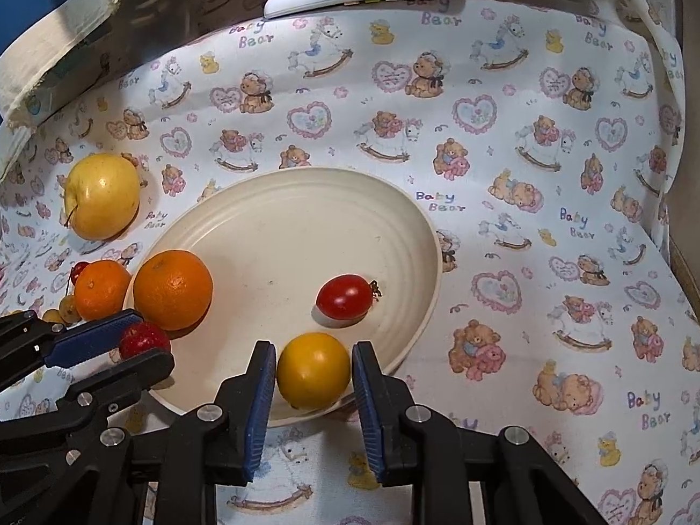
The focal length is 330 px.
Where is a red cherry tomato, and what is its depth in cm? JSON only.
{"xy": [345, 297], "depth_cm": 16.5}
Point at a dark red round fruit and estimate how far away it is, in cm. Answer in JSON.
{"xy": [145, 335], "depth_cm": 14.3}
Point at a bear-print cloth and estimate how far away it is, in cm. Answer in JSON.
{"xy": [562, 326], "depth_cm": 15.2}
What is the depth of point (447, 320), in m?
0.166
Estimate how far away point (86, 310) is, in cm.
19.2
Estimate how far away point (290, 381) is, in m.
0.113
